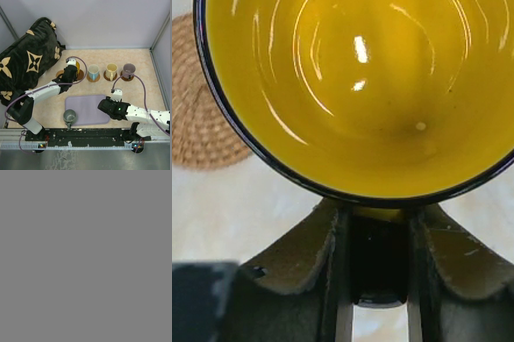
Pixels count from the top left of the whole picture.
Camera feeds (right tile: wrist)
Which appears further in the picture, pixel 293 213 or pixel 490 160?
pixel 293 213

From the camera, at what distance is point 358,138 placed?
14.0cm

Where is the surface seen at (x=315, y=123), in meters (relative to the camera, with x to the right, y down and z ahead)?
(-0.008, -0.014, 0.135)

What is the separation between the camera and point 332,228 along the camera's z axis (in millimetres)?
100

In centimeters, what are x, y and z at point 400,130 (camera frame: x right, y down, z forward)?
(1.8, -1.2, 13.9)

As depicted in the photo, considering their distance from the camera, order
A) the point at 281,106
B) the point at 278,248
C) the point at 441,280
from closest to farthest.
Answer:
the point at 441,280 < the point at 278,248 < the point at 281,106

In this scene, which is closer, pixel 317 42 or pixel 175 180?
pixel 317 42

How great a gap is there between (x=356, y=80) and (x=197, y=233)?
0.175 m

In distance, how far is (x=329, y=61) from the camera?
13.6 cm

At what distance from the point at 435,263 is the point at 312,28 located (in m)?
0.083

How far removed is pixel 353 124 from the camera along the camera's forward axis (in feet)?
0.460

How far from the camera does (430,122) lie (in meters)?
0.138

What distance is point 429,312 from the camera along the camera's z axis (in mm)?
68

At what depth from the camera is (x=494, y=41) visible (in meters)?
0.123

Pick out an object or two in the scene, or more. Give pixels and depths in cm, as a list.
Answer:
- tan coaster (176, 111): 27.8 cm
- yellow mug (385, 23): 13.3 cm

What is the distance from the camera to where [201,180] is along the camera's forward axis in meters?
0.278

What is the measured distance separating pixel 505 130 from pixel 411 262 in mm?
40

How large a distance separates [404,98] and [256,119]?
1.97 inches
